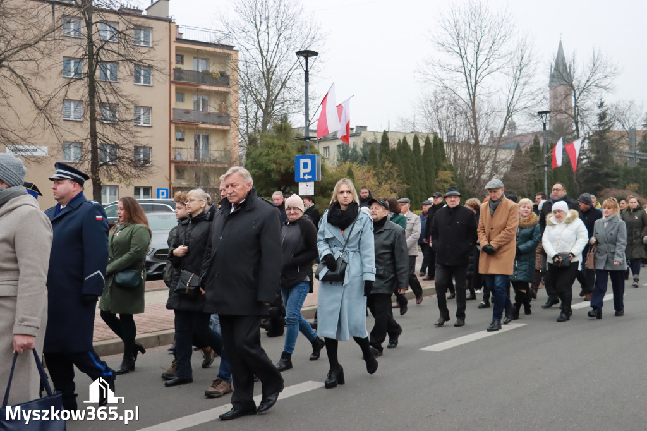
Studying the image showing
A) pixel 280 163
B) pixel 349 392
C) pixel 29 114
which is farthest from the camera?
pixel 29 114

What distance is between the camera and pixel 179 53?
49969 millimetres

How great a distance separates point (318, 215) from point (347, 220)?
4.27m

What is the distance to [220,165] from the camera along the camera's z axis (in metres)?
38.8

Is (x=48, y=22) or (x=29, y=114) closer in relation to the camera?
(x=48, y=22)

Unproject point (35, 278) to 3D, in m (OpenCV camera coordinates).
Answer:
(-1.66, 0.36, 3.72)

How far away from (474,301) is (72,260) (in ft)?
28.5

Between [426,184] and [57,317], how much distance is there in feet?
138

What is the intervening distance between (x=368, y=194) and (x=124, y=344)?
695cm

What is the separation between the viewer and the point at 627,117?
6631cm

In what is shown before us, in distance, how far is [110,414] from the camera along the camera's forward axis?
516 centimetres

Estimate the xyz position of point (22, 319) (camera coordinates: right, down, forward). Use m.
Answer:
(-1.70, 0.59, 3.63)

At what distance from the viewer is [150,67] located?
21.8 m

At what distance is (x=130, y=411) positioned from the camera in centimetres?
522

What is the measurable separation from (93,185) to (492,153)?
28952mm

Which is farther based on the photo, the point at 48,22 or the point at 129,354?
the point at 48,22

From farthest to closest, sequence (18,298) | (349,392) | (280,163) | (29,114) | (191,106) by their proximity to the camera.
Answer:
1. (191,106)
2. (29,114)
3. (280,163)
4. (349,392)
5. (18,298)

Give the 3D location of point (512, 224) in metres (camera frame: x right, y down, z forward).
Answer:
(2.59, 0.13, 8.79)

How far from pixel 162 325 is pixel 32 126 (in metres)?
17.8

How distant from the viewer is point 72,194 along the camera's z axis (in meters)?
4.92

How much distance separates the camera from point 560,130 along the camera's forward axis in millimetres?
57031

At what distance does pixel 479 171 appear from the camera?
43250 mm
